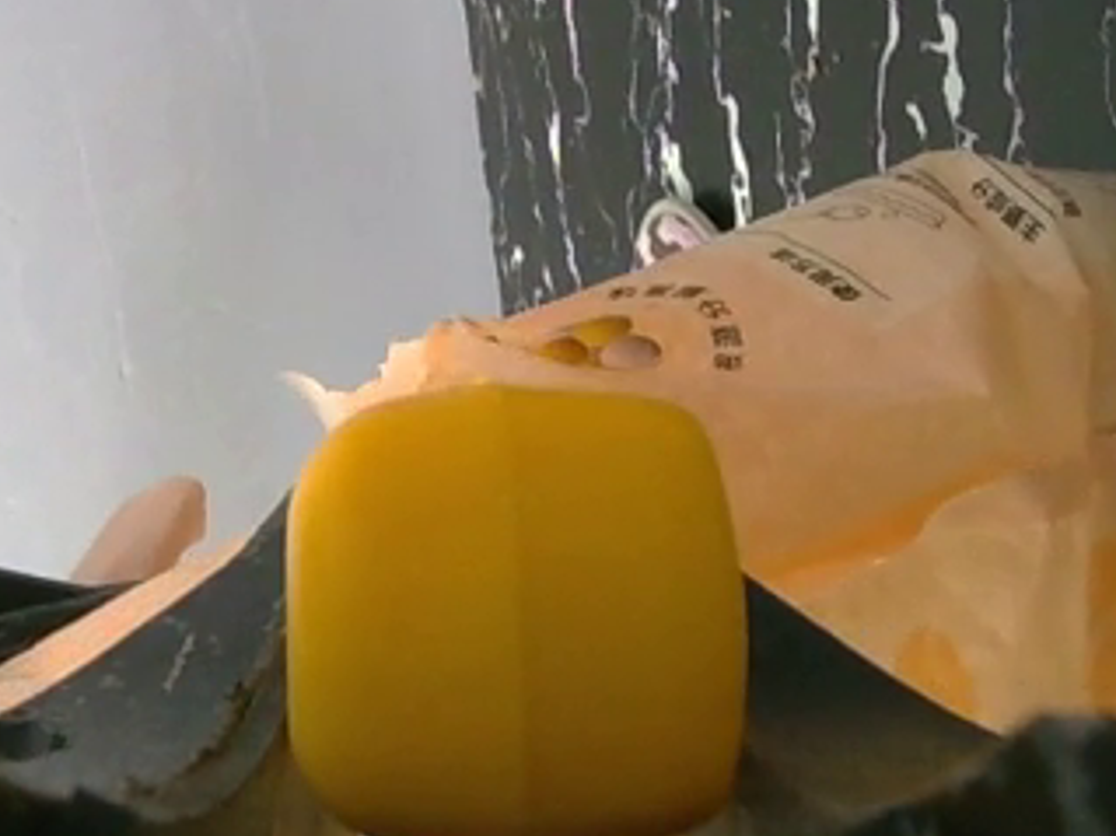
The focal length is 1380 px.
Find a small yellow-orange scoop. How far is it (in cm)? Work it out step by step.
Pixel: (516, 589)
Endpoints: (288, 622), (743, 622)
Span in pixels = 743 - 288 = 455 px
True span: about 2.6 cm
Depth = focal length * true span / span in pixels = 1380 * 2.6 / 455 = 7.9 cm
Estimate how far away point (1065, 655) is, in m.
0.22
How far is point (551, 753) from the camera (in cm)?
7.5
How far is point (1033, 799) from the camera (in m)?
0.04
